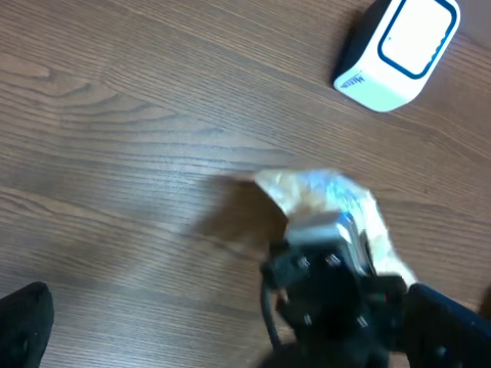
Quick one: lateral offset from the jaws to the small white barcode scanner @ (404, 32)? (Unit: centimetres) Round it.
Lining my fingers up with the small white barcode scanner @ (404, 32) takes a sideways move of 20cm right.
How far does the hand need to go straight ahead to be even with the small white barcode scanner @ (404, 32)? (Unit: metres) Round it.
The axial distance from the jaws to the small white barcode scanner @ (404, 32) is 0.33m.
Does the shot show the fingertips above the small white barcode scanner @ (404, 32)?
No.
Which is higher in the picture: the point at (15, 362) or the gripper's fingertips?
In the picture, the gripper's fingertips appear higher than the point at (15, 362).
